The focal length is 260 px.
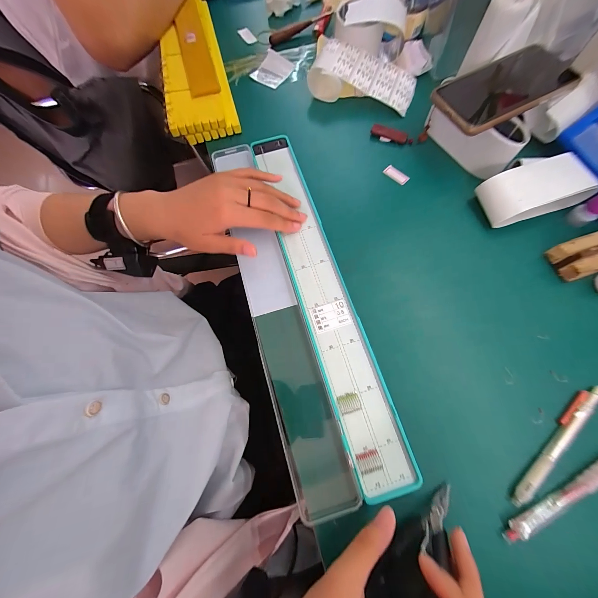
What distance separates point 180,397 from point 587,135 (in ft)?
1.894

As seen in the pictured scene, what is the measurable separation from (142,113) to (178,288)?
0.546 m

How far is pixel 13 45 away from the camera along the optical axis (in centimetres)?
56.5

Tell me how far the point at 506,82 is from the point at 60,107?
36.82 inches

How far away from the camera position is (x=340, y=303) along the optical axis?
0.970 feet

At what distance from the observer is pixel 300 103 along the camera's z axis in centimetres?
42.8

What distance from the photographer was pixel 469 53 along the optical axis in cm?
37.2

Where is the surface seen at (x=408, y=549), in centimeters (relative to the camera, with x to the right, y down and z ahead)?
(8.7, 19.9, 21.1)

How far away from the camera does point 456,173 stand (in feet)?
1.207

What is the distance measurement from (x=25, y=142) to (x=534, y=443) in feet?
3.519

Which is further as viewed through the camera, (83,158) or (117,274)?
(83,158)

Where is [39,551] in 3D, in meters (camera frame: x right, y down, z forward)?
(-0.143, 0.139, 0.146)

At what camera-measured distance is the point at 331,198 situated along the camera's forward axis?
454 mm

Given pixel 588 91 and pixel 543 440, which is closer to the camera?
pixel 543 440

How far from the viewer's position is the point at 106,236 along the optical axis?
0.314 meters

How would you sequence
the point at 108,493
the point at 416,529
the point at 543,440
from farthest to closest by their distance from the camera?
the point at 543,440 > the point at 416,529 > the point at 108,493

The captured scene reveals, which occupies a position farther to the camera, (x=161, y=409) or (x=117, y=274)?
(x=117, y=274)

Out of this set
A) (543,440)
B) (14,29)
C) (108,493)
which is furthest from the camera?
(14,29)

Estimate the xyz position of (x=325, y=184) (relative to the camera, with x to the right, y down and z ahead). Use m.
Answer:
(0.046, -0.196, 0.455)

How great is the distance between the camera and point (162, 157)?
732 millimetres

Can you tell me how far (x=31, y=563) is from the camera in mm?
141

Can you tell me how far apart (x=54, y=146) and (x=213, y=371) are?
0.742m

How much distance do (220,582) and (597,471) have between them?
1.197 ft
